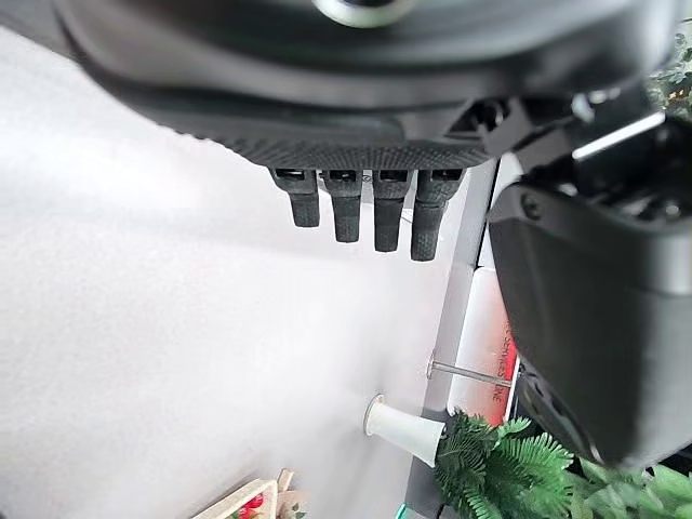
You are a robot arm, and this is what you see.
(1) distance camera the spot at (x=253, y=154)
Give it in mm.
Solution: 72 mm
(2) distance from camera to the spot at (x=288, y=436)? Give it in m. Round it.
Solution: 1.19 m
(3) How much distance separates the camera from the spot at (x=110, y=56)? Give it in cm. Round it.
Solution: 5 cm
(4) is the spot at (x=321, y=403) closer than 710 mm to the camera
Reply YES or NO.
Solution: NO
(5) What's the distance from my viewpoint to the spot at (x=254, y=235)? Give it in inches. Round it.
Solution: 36 in
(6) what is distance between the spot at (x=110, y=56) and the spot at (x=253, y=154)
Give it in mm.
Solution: 28 mm
